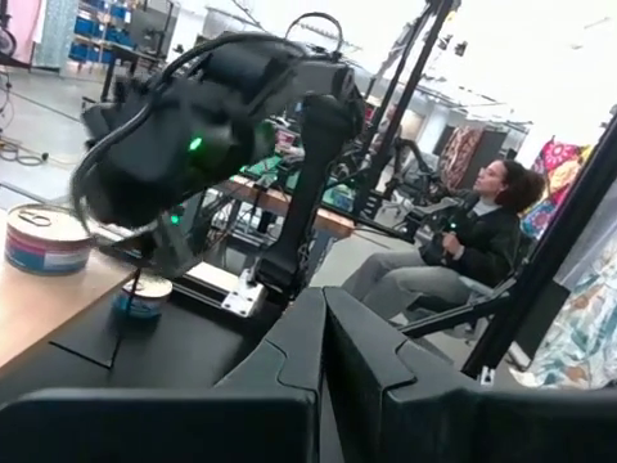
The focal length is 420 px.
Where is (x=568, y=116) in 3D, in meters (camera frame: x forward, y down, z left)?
(4.588, -1.235, -2.790)

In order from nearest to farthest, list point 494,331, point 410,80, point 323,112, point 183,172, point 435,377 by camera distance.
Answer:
1. point 435,377
2. point 183,172
3. point 323,112
4. point 494,331
5. point 410,80

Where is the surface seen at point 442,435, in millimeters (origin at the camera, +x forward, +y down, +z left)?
(44, 21, -14)

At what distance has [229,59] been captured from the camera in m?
0.342

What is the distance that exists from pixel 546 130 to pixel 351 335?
5382 millimetres

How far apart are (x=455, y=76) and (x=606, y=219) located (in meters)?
2.202

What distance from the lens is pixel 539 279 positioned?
0.662 m

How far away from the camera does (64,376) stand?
19.22 inches

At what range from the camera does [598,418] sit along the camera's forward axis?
1.40 inches

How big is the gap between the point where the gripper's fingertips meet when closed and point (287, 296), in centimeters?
61.5

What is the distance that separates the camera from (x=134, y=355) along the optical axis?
566 millimetres

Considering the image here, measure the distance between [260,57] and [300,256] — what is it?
1.273ft

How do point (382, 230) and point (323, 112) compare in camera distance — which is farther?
point (382, 230)

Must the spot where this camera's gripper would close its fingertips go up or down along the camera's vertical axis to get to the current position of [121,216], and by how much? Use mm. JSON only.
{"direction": "up", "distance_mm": 32}

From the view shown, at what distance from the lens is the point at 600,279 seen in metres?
3.118

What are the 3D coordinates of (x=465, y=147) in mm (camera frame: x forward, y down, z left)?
(4744, -940, -1754)

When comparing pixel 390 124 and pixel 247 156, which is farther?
pixel 390 124

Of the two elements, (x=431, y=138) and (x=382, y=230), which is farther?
(x=431, y=138)

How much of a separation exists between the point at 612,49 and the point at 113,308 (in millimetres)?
5384

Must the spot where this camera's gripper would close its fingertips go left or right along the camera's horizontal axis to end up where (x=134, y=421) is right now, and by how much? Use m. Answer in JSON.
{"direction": "left", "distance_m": 0.019}

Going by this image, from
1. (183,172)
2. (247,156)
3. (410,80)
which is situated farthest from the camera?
(410,80)

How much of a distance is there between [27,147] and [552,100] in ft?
17.122

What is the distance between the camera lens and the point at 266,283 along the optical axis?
2.333ft

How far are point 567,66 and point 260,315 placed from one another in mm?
5034

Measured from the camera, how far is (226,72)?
341 millimetres

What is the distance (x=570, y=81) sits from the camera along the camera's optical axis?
4.520 m

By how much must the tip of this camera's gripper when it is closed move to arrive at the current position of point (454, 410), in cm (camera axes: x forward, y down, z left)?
(-6.7, -0.2, -1.0)
